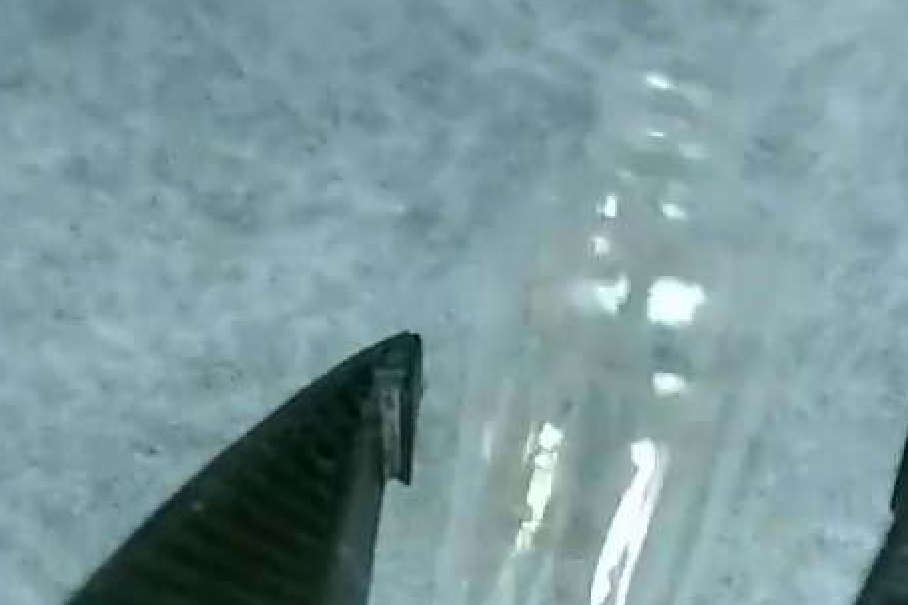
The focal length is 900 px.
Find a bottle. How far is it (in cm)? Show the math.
Location: (610, 411)
Edges: (484, 358), (754, 425)
Apparent size = sqrt((754 - 484)**2 + (425 - 358)**2) = 278 px
Real size ~ 4.9 cm
Distance from the camera = focal length * real size / apparent size = 900 * 4.9 / 278 = 15.9 cm
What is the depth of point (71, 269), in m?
0.15
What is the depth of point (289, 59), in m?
0.13
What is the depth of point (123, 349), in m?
0.16
